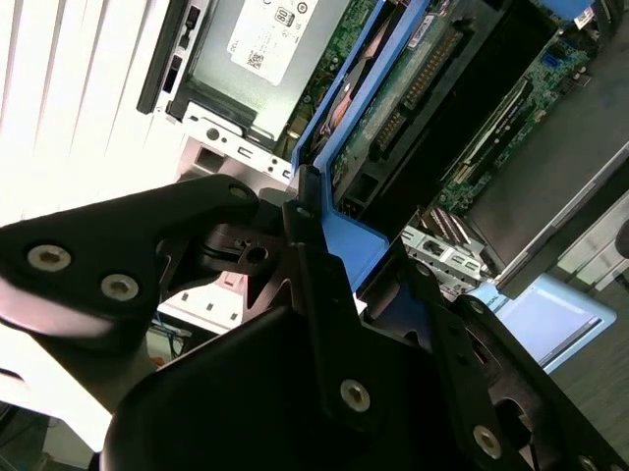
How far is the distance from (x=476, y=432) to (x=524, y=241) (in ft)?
1.046

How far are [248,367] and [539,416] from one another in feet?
0.240

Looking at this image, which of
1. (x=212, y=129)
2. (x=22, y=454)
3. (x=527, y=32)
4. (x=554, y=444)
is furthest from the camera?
(x=22, y=454)

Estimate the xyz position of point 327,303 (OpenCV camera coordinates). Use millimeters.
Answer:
(3, 15, 83)

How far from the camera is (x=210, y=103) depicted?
0.283 metres

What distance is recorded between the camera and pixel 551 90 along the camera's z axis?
411 millimetres

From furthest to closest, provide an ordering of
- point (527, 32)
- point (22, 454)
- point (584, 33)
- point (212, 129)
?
point (22, 454) > point (584, 33) > point (212, 129) > point (527, 32)

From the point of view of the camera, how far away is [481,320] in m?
0.116

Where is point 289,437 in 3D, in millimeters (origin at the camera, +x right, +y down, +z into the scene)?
(-4, 33, 61)

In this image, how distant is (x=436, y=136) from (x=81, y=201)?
51.9 centimetres

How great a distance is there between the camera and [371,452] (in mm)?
64

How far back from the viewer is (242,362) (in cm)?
7.0

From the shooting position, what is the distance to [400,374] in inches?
3.26

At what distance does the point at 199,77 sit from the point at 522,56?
0.751ft

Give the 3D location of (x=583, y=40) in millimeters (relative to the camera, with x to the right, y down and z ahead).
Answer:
(265, -189, 378)

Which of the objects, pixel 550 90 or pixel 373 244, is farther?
pixel 550 90

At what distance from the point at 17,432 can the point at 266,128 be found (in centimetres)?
241.6

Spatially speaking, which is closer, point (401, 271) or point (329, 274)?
point (329, 274)

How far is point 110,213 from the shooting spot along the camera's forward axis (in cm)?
8.2

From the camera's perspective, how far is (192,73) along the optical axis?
10.92 inches

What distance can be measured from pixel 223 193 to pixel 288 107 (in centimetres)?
20.3

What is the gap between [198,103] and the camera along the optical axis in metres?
0.277

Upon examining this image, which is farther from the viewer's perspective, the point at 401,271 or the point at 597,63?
the point at 597,63
